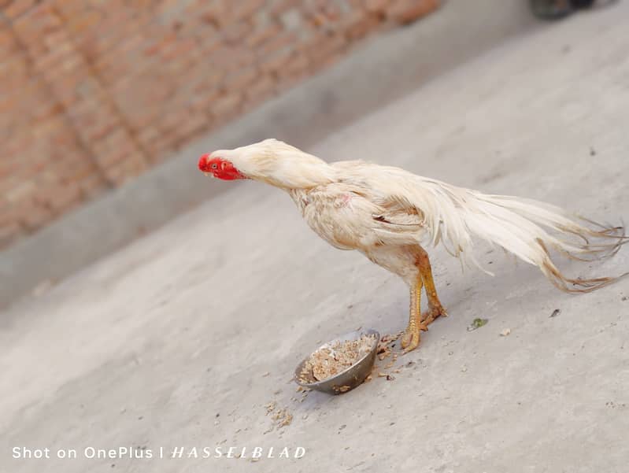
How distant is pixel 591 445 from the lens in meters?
2.54

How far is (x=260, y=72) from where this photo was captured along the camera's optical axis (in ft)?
29.4

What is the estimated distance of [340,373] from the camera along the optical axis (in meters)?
3.46

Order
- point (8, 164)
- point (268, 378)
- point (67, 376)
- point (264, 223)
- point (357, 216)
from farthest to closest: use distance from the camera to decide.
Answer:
point (8, 164), point (264, 223), point (67, 376), point (268, 378), point (357, 216)

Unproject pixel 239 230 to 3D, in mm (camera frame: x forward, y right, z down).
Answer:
(7148, -700, -59)

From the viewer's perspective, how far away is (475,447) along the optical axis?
2.78 m

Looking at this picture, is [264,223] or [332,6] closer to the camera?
[264,223]

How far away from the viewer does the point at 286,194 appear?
300 inches

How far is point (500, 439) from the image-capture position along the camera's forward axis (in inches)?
108

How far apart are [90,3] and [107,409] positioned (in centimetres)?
520

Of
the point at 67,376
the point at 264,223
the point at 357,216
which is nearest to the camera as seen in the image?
the point at 357,216

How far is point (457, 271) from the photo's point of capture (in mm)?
4270

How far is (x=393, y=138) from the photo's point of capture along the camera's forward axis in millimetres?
7645

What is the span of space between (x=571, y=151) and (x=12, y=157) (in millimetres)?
5988

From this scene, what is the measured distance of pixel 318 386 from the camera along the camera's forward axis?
350cm

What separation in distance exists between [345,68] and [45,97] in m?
3.42

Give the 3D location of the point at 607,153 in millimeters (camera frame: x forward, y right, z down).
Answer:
(4711, 1807, -510)

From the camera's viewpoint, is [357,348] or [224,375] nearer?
[357,348]

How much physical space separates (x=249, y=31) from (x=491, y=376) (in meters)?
6.57

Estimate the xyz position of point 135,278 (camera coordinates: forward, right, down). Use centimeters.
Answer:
(727, -171, 40)

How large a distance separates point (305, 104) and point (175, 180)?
5.80 feet

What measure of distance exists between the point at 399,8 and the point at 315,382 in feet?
21.3

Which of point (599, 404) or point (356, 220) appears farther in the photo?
point (356, 220)
